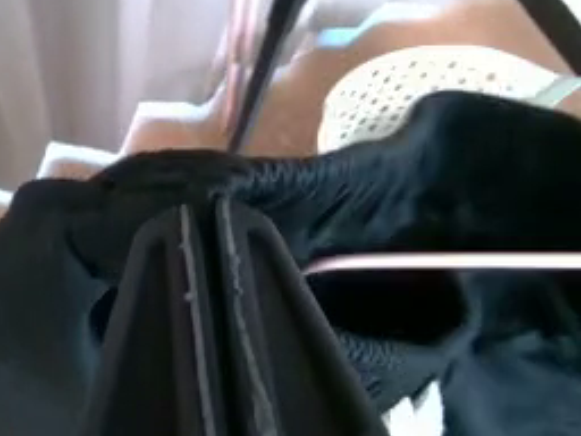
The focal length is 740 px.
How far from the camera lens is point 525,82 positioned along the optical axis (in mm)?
1282

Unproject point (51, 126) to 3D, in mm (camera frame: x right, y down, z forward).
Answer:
(-408, -159, 1224)

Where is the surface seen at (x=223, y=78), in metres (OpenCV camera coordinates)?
(-0.132, -0.263, 1.420)

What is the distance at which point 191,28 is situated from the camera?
1219 millimetres

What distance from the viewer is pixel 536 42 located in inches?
67.44

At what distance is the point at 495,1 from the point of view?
67.04 inches

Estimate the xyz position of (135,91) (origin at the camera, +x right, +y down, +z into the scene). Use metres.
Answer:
(-0.277, -0.223, 1.299)

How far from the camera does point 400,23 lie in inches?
61.32

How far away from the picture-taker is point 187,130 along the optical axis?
4.799 feet

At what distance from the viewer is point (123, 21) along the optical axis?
106.6 cm

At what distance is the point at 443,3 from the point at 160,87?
59.3 centimetres

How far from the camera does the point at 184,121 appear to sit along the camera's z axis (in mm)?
1470

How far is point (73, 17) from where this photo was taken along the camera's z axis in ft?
3.258
